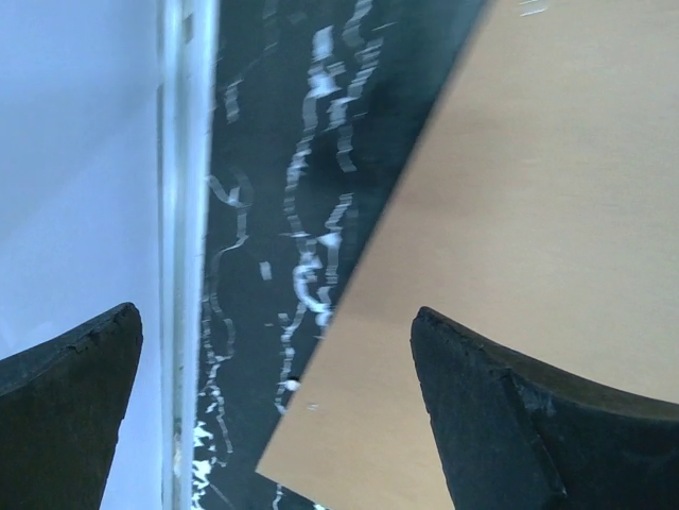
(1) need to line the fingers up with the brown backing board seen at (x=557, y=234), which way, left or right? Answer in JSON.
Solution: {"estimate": "right"}
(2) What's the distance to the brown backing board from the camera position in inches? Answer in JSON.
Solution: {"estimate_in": 7.4}
